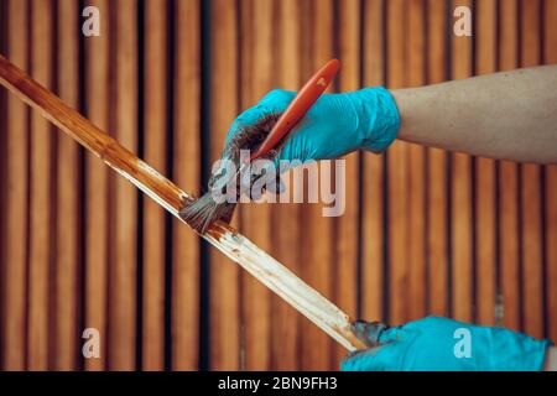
| closer to camera (the blue latex glove seen at (x=443, y=347) vs the teal glove cuff seen at (x=376, y=118)) | blue latex glove |
| closer to camera (the spot at pixel (x=473, y=210) vs the orange paintbrush handle seen at (x=298, y=107)) | orange paintbrush handle seen at (x=298, y=107) |
| depth reading for the spot at pixel (x=40, y=17) (cm) | 115.7 |
| the spot at pixel (x=78, y=219) depth (from camera) (cm) | 117.1 |
| point-to-point distance the orange paintbrush handle seen at (x=298, y=107)–the blue latex glove seen at (x=443, y=347) (cm) | 30.0 |
| distance camera to the spot at pixel (x=8, y=318) (cm) | 117.7 |
| the spot at pixel (x=78, y=219) to the teal glove cuff seen at (x=376, y=118) straight line (cm) | 45.2 |
